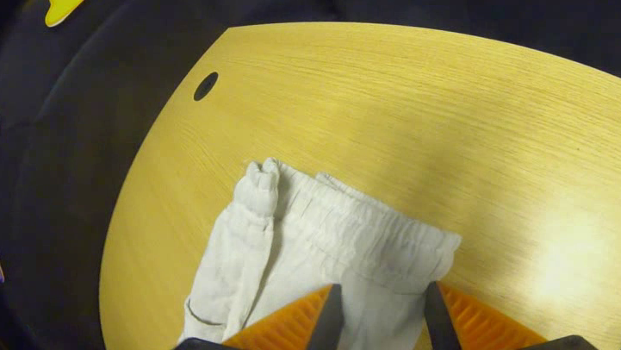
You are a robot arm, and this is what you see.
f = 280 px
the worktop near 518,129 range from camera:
132 millimeters.
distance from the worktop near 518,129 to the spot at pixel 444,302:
124 millimeters.
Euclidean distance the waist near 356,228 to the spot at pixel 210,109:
296 millimeters.
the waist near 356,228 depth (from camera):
153 millimeters.
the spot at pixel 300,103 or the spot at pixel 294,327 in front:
The spot at pixel 294,327.
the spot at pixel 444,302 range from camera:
100 millimeters.
